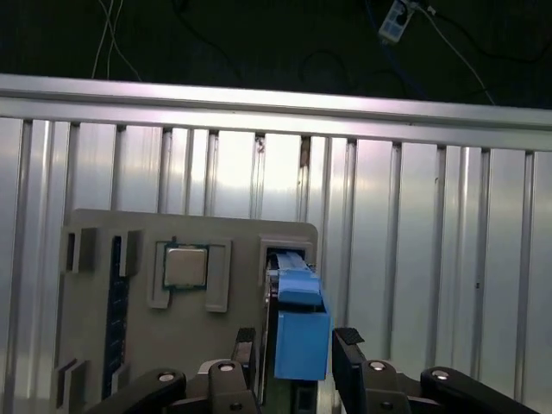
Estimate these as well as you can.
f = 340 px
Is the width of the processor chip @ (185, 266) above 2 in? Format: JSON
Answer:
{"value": false}
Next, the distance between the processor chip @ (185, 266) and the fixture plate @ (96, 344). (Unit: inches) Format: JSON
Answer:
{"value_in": 4.0}
